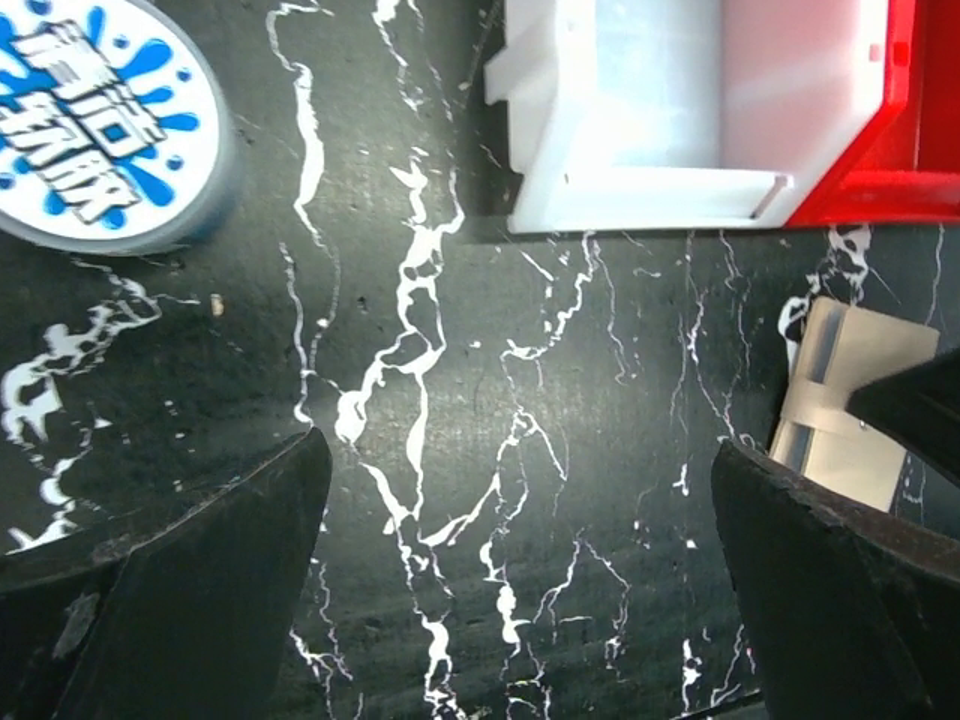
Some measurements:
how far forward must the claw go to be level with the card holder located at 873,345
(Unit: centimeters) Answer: Approx. 12.9 centimeters.
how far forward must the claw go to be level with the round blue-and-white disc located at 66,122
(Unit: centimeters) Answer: Approx. 5.9 centimeters.
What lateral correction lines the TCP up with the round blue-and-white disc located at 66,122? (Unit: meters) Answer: Left 0.106 meters.
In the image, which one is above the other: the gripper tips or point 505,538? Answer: The gripper tips.
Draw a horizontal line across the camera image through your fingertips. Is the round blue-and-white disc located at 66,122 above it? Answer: Yes.
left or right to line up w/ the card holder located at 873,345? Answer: Right.
